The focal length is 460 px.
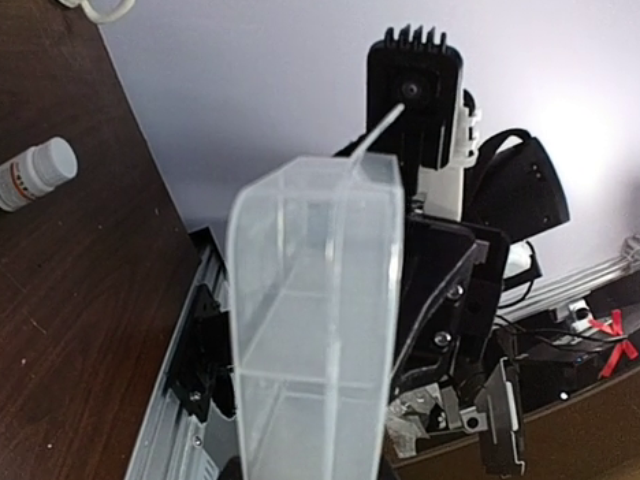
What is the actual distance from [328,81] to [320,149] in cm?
9.9

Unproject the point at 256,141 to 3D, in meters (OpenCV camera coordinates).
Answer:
(-0.090, -0.140, 0.642)

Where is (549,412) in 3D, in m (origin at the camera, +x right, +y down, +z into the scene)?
(1.649, 1.225, 2.871)

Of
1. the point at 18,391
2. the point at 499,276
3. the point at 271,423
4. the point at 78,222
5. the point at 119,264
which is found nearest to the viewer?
the point at 271,423

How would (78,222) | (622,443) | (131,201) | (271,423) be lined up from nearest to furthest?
(271,423)
(78,222)
(131,201)
(622,443)

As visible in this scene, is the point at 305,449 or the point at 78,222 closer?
the point at 305,449

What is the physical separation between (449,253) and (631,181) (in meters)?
0.755

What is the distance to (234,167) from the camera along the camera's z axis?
0.654 m

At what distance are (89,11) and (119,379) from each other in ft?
1.327

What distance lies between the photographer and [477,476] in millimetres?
2585

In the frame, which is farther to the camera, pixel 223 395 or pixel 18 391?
pixel 223 395

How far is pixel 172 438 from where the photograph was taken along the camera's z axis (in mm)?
382

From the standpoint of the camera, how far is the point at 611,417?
2.604m

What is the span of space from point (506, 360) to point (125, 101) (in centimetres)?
67.8

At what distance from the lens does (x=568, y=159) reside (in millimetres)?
683

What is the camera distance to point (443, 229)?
0.180m

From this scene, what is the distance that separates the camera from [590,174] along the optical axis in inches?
27.38

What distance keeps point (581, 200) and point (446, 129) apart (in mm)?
682

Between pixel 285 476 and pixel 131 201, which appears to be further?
pixel 131 201

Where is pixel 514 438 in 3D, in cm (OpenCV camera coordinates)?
(30.0, 30.1, 61.7)

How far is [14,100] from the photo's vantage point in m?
0.299

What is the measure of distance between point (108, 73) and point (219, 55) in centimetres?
15.9

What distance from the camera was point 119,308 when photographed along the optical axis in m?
0.378
